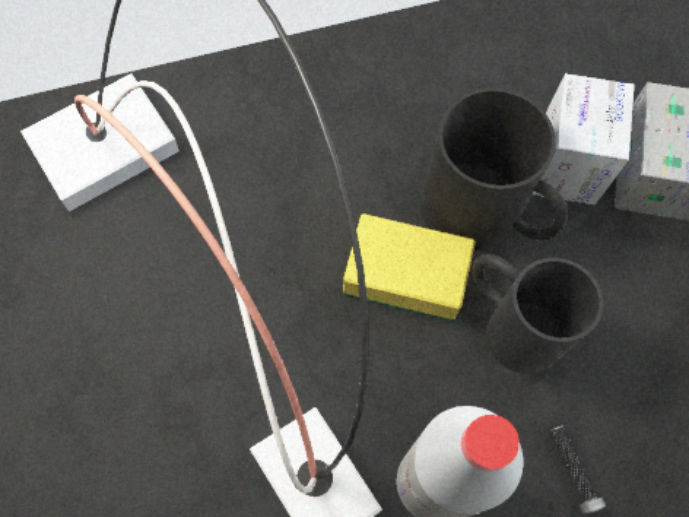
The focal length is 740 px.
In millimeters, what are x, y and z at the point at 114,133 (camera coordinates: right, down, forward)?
(-215, -116, 689)

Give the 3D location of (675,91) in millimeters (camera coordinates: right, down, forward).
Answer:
(289, -145, 678)

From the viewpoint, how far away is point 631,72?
2.498ft

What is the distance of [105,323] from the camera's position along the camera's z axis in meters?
0.641

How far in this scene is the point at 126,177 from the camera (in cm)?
69.3

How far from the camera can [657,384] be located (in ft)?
2.083

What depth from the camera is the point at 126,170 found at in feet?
2.243

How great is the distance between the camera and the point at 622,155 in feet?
2.062

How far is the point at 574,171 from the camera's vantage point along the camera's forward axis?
65.7 cm

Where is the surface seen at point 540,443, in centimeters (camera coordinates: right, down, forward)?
(16.2, 15.4, 61.2)

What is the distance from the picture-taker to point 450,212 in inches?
24.87

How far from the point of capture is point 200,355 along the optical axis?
0.632 m
